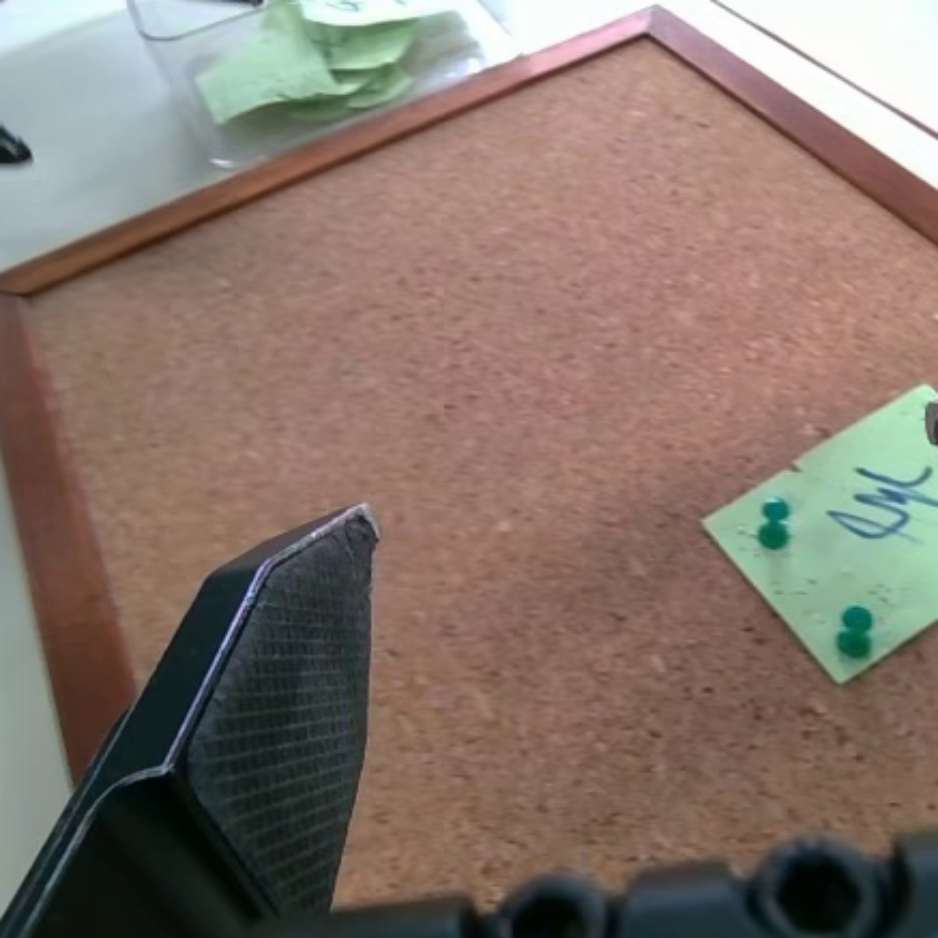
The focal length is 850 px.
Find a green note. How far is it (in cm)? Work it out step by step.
Position in the image: (885, 541)
Endpoints: (814, 450), (927, 625)
Apparent span = sqrt((927 - 814)^2 + (625 - 450)^2) = 208 px
Real span: about 5.2 cm
Depth = focal length * real span / apparent span = 850 * 5.2 / 208 = 21.2 cm
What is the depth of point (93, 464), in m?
0.237
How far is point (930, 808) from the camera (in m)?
0.172
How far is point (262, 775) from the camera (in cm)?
6.9
